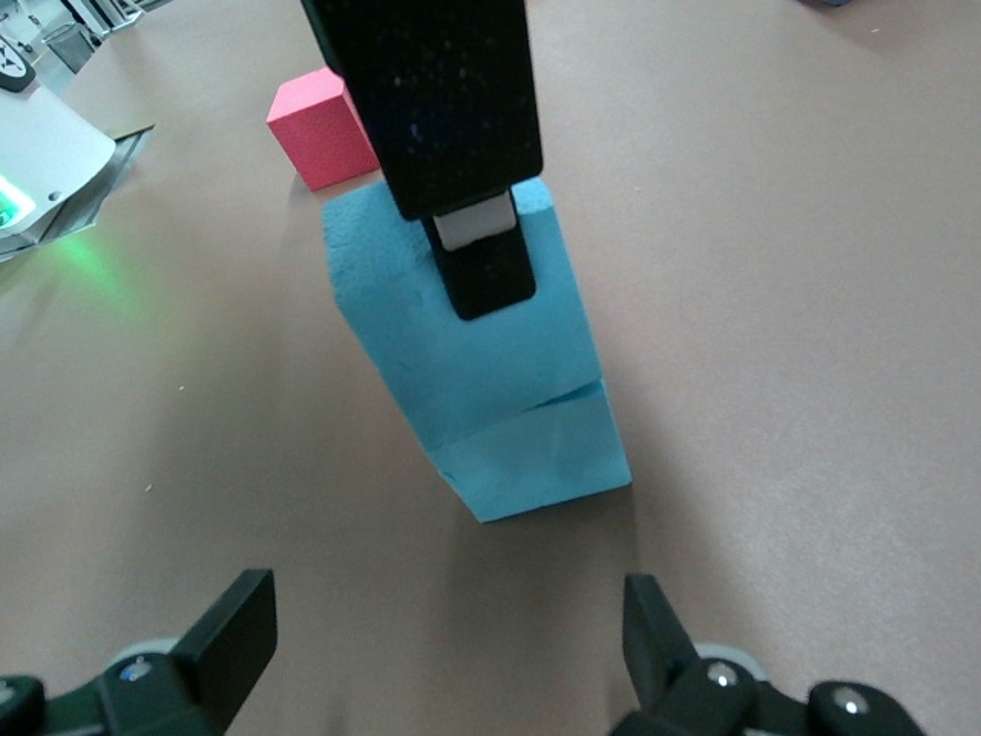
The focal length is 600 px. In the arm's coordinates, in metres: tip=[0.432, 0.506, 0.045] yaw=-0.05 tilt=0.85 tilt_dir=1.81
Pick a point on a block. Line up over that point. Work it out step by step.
Block: pixel (314, 123)
Where the gripper would land: (510, 637)
Gap right in the picture ≈ -0.120 m
Gap up in the picture ≈ 0.345 m
Picture right, in the arm's axes = (cos(yaw), sin(yaw)) = (cos(-0.05), sin(-0.05)) = (0.999, -0.050)
Picture up, in the arm's axes = (-sin(yaw), cos(yaw)) = (0.050, 0.999)
Move = gap right · picture right + gap up · picture up = -0.120 · (0.999, -0.050) + 0.345 · (0.050, 0.999) = (-0.103, 0.351) m
Target = tip + move = (0.432, 0.506) + (-0.103, 0.351) = (0.329, 0.857) m
Length of the move = √((-0.103)² + 0.351²) = 0.366 m
Lined up before moving (within 0.02 m)? 0.366 ≥ 0.02, so no
